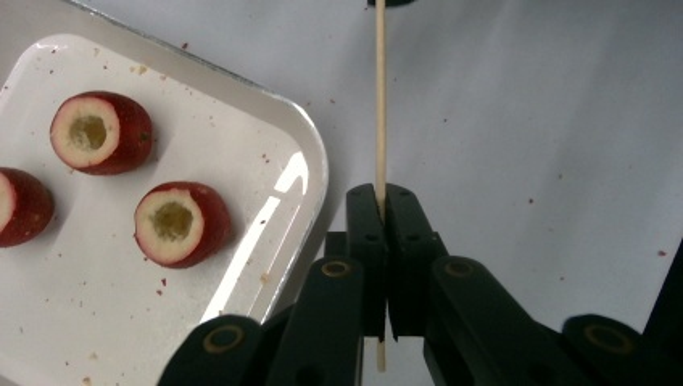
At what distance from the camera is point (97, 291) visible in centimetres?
13.5

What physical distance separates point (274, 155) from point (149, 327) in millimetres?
82

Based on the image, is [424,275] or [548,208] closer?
[424,275]

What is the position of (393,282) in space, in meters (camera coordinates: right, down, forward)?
(0.012, 0.020, 0.079)

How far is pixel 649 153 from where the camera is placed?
0.437ft

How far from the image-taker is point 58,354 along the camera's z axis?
13.5 cm

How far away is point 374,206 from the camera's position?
9.1 centimetres

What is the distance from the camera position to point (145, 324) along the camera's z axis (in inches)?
5.28

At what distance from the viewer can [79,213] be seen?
0.451 feet

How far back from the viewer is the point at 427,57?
14.0 cm

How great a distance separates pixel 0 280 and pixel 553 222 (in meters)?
0.22

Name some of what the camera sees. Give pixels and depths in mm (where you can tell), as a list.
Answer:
- white tray (318, 161): 126 mm
- thin wooden skewer (382, 105)

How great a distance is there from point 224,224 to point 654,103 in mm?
169

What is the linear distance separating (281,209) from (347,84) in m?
0.06

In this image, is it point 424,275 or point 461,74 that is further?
point 461,74

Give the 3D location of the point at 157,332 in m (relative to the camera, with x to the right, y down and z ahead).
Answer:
(-0.071, 0.054, 0.134)

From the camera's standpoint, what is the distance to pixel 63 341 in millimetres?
135

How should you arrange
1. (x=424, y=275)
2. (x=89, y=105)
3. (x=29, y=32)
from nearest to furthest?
(x=424, y=275), (x=89, y=105), (x=29, y=32)
